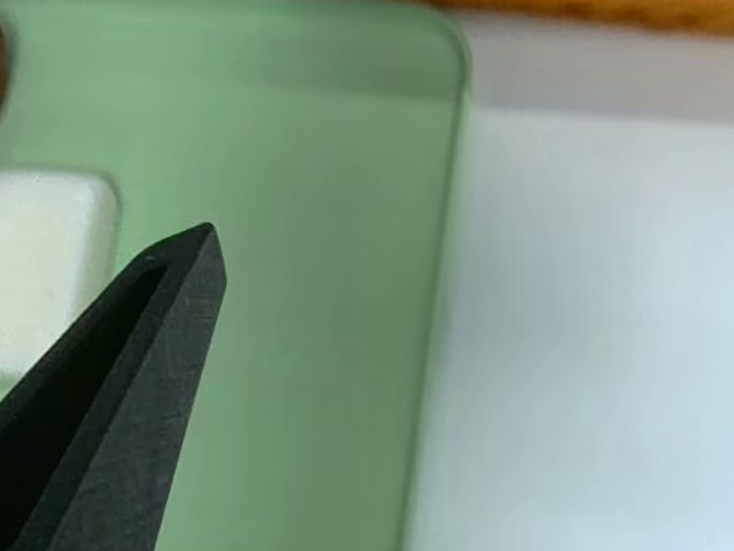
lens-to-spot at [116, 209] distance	43.9 centimetres
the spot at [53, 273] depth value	41.0 centimetres
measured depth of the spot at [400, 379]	39.7 centimetres
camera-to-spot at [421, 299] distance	40.4 centimetres
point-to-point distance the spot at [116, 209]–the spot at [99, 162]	2.7 centimetres
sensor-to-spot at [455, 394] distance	39.2 centimetres
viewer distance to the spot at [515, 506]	37.5 centimetres
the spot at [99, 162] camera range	45.2 centimetres
